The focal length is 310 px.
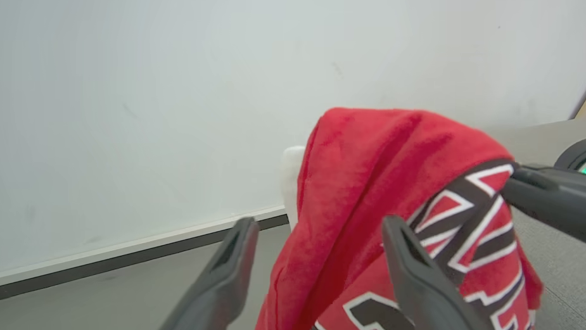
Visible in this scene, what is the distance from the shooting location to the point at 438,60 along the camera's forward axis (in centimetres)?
85.4

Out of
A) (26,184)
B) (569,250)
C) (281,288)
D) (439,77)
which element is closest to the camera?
(281,288)

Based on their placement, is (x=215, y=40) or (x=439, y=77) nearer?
(x=215, y=40)

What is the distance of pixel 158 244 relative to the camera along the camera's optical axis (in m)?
0.73

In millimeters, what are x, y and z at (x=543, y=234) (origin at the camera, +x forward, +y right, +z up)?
(426, 377, -102)

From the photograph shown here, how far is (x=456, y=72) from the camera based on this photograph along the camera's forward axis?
0.91 m

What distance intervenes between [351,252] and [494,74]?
1.12 meters

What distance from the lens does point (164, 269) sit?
0.74m

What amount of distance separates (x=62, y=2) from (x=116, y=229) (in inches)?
16.92

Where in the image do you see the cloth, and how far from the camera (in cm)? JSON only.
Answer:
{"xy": [375, 162], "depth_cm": 12.1}

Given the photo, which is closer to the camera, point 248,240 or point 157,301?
point 248,240

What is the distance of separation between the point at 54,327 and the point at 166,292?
0.21 meters

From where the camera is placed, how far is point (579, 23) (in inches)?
41.94

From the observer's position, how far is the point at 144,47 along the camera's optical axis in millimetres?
546

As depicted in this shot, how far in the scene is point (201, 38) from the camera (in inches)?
22.75

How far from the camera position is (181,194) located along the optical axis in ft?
2.33

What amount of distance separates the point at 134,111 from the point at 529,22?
1.13m

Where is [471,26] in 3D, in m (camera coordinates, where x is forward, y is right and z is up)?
(0.843, 0.483, 0.375)
